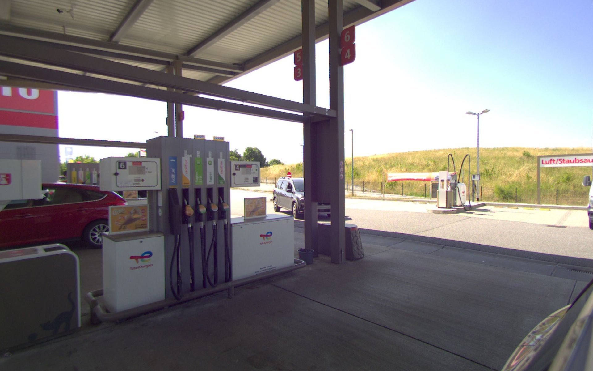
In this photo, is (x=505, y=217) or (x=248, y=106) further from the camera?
(x=505, y=217)

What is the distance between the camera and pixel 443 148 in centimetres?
6274

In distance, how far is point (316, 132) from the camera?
20.1 ft

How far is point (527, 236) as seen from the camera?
8.14m

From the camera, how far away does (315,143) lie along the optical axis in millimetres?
6165

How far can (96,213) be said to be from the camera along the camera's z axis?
6.91m

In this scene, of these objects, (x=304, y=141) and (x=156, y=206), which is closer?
(x=156, y=206)

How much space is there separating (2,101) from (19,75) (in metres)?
26.6

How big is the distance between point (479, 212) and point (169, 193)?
44.4 ft

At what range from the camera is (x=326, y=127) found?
604 cm

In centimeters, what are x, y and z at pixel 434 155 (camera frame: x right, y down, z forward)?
(2482, -443, 5354)

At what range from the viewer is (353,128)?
23.6 m

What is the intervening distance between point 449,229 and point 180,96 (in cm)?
839

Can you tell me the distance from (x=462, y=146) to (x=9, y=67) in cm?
7068

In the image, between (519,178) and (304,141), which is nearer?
(304,141)

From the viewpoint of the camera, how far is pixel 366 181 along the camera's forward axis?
155 feet

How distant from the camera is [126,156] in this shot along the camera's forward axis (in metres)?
3.33

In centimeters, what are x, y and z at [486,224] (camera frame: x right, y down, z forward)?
(651, 137, 1030)

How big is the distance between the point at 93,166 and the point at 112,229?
6.85m

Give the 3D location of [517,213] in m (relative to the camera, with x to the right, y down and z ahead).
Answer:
(9.40, 1.28, 12.81)

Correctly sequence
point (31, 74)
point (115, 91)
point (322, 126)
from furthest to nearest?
point (322, 126) > point (115, 91) > point (31, 74)

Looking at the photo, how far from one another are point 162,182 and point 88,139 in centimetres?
692

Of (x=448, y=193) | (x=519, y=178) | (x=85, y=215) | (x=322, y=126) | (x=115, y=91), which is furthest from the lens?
(x=519, y=178)
